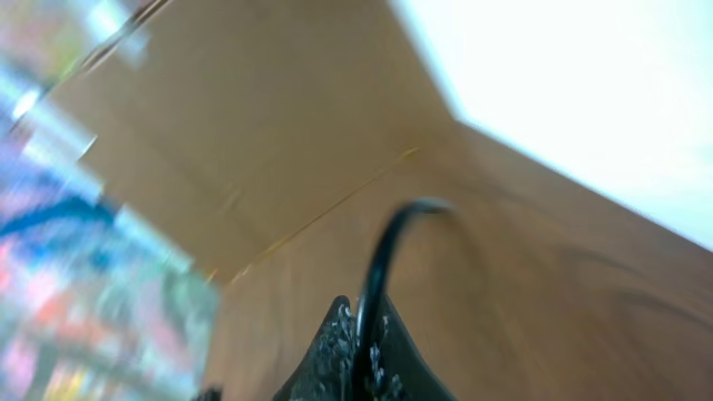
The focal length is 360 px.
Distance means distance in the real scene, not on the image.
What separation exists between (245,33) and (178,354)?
0.96 metres

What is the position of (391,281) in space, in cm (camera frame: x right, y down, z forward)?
(6.9, 14.7, 64.8)

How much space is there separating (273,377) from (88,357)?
785 mm

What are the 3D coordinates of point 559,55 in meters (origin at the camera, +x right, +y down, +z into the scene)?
(0.243, -0.169, 0.422)

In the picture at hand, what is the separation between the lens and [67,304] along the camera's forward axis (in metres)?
0.98

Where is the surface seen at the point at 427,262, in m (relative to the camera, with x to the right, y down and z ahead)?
(0.129, 0.110, 0.628)

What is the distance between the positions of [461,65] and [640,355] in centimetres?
55.6

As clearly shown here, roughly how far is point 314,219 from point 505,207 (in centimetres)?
52.5

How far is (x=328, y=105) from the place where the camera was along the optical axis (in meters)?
0.87

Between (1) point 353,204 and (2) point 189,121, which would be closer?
(2) point 189,121

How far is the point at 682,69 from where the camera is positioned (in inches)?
11.38

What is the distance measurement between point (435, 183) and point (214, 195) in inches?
21.41

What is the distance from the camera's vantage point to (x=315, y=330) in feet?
2.19

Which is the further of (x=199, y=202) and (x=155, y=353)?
(x=155, y=353)

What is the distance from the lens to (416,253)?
662 mm

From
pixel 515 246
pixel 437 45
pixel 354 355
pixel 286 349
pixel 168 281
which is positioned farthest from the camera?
pixel 168 281

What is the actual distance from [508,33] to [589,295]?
1.166 feet

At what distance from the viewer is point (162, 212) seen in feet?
2.98

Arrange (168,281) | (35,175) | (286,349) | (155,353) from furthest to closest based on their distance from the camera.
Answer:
(155,353) → (168,281) → (35,175) → (286,349)

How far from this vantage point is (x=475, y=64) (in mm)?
655

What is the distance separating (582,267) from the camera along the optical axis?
460 millimetres

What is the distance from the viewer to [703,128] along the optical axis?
304 mm

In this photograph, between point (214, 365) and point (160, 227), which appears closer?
point (214, 365)
